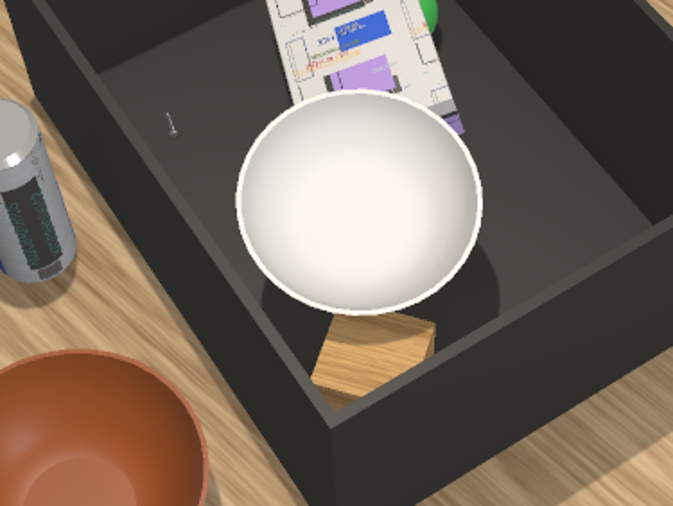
please estimate depth for the box at <354, 22>
a: 39 inches
b: 19 inches
c: 27 inches
a
What's the distance to the bowl at <359, 201> from the camera position?
a: 60 inches
b: 23 inches
c: 14 inches
d: 37 inches
d
Quick check: how far is the box at <354, 22> from the bowl at <359, 201>?
a: 2 inches
b: 5 inches
c: 3 inches
d: 9 inches
b
please estimate depth for the spot at pixel <442, 207>
a: 36 inches
b: 23 inches
c: 57 inches
d: 15 inches
a
Is it the spot at pixel <519, 52> or the spot at pixel <36, 363> that's closer to the camera?
a: the spot at pixel <36, 363>
b: the spot at pixel <519, 52>
a
For this image, determine the depth of the spot at pixel <122, 410>.
a: 118 inches
b: 80 inches
c: 54 inches
d: 36 inches
d
